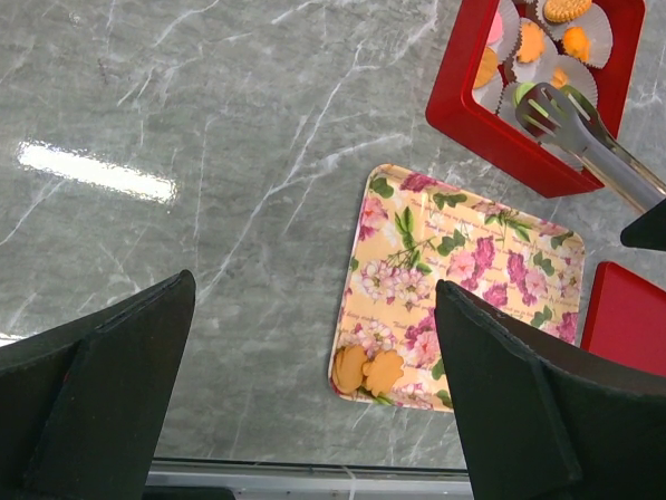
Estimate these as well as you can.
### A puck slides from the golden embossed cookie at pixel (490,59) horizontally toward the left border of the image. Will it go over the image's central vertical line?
Yes

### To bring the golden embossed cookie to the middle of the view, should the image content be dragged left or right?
Left

